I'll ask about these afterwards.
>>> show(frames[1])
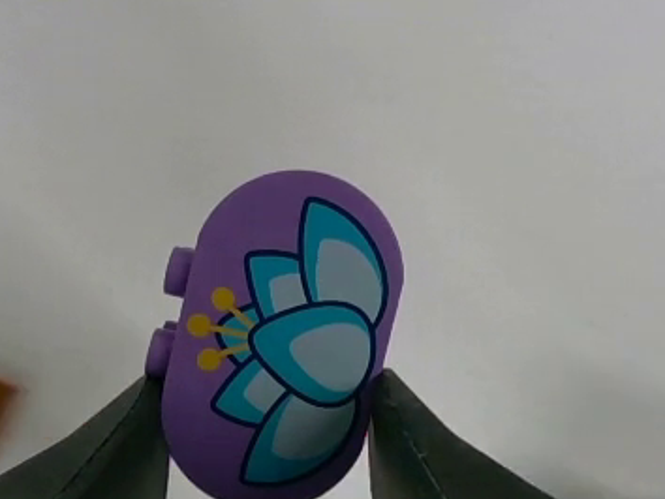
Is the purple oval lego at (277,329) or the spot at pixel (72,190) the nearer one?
Measured from the camera, the closer of the purple oval lego at (277,329) and the spot at pixel (72,190) is the purple oval lego at (277,329).
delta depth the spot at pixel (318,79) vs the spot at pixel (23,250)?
The depth offset of the spot at pixel (318,79) relative to the spot at pixel (23,250) is 5.7 cm.
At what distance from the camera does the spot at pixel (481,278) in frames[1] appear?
The estimated depth of the spot at pixel (481,278) in frames[1] from the camera is 36.0 cm.
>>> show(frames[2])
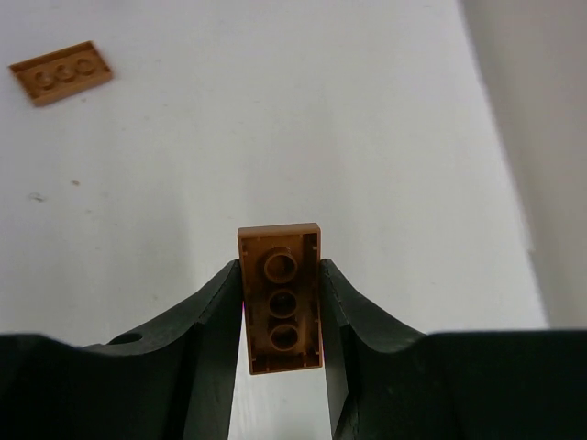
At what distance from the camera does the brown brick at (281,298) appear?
The camera sees the brown brick at (281,298) at a depth of 14.3 cm.
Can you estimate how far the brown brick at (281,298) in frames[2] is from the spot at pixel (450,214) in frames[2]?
In the real scene, the spot at pixel (450,214) in frames[2] and the brown brick at (281,298) in frames[2] are separated by 32.8 cm, point to point.
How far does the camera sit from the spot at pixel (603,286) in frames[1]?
The spot at pixel (603,286) in frames[1] is at a depth of 38.0 cm.
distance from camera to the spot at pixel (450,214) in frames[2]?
The image puts the spot at pixel (450,214) in frames[2] at a depth of 41.2 cm.
